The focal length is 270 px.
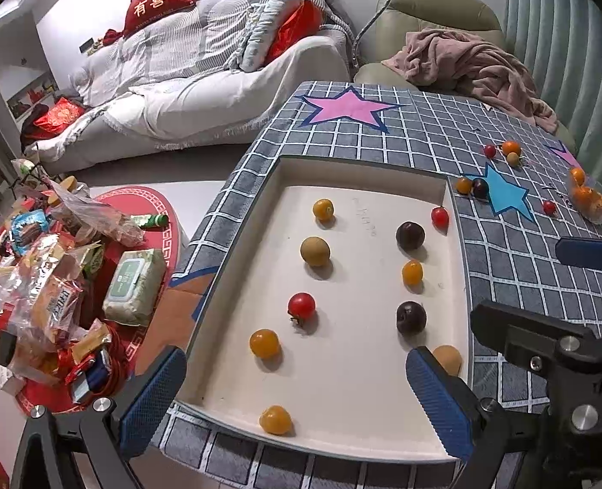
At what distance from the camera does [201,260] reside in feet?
0.854

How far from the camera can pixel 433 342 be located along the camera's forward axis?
0.630ft

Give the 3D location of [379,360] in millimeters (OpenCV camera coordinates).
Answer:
(62, 90, 189)

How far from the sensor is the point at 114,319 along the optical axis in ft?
1.313

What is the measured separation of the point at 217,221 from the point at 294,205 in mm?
90

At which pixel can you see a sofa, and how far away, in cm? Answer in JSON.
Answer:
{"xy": [206, 92], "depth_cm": 99.9}

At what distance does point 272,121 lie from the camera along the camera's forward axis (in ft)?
1.489

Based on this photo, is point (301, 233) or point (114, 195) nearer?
point (301, 233)

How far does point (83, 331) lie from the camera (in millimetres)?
362

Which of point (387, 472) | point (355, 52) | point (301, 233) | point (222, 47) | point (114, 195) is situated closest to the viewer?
point (387, 472)

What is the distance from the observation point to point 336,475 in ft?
0.443

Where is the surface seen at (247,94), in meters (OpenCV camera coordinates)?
(-0.213, -0.618, 0.953)

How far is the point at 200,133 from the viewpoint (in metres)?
1.141

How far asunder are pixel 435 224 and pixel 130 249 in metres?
0.621

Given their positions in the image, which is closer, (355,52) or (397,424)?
(397,424)

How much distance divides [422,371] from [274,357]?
0.444 ft

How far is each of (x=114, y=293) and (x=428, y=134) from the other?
0.641 metres

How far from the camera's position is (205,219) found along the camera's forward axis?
29.8 centimetres

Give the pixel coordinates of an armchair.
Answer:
(435, 14)
